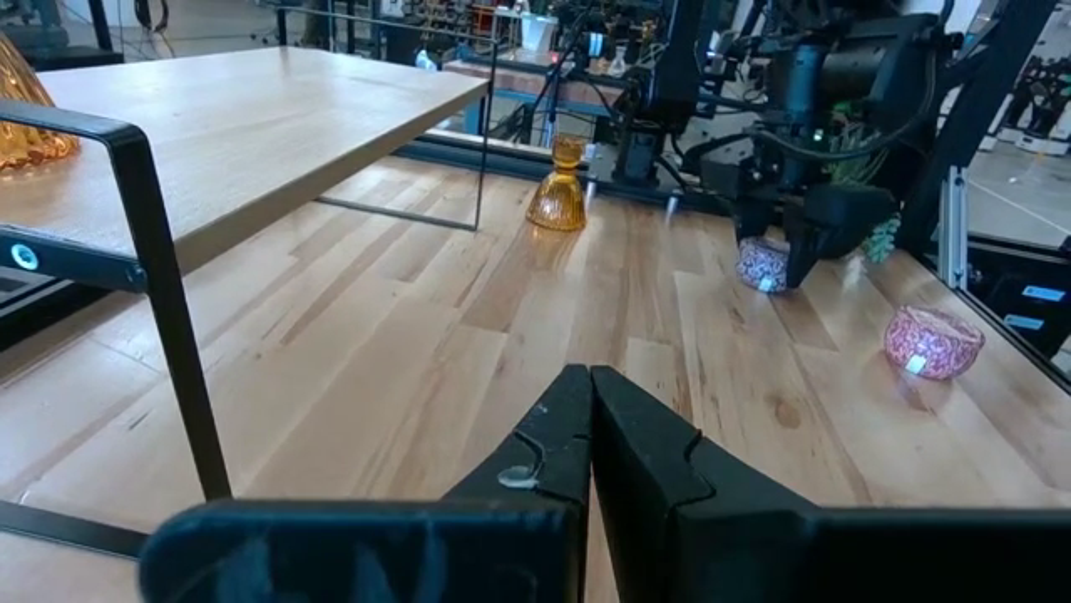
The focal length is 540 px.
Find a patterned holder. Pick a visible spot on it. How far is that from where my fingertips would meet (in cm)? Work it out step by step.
Where the fingertips would meet: at (589, 402), depth: about 11.0 cm
Patterned holder: at (934, 342), depth: about 44.0 cm
Ahead = object depth - fingertip depth = 44.0 - 11.0 = 33.0 cm
Right of the fingertips: about 31.3 cm
Down from the fingertips: about 0.9 cm
Distance = sqrt(ahead^2 + right^2 + down^2) = sqrt(33.0^2 + 31.3^2 + 0.9^2) = 45.5 cm
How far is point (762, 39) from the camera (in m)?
0.478
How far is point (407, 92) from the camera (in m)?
0.412
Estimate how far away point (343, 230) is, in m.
0.546
